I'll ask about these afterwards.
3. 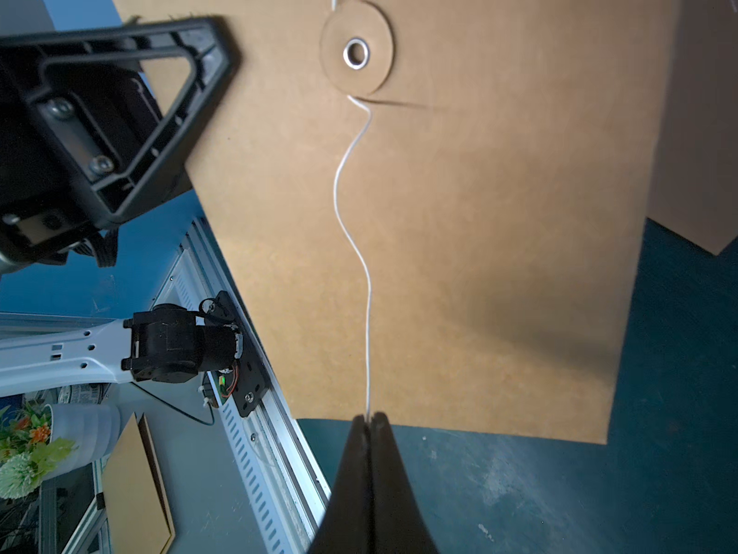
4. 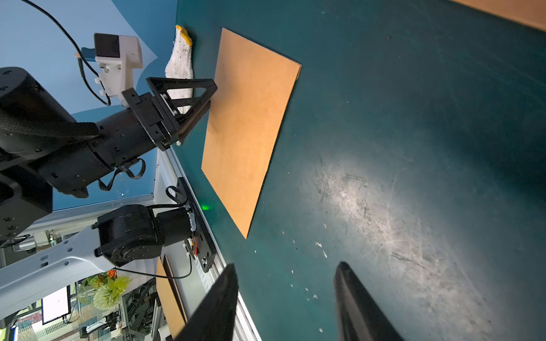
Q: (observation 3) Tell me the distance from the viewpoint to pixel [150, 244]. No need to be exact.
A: I'd say 660 mm.
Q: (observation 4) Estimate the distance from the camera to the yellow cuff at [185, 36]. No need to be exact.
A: About 388 mm from the camera.
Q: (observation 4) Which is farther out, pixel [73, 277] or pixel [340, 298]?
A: Pixel [73, 277] is farther.
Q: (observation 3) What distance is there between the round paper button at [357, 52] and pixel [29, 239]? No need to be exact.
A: Estimated: 128 mm.
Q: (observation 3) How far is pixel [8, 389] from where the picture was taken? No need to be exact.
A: Roughly 297 mm from the viewpoint.
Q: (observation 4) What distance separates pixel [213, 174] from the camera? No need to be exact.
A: Roughly 382 mm from the viewpoint.
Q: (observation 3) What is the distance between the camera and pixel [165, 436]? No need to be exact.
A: I'd estimate 587 mm.
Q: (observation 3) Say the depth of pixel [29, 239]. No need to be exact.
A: 107 mm.
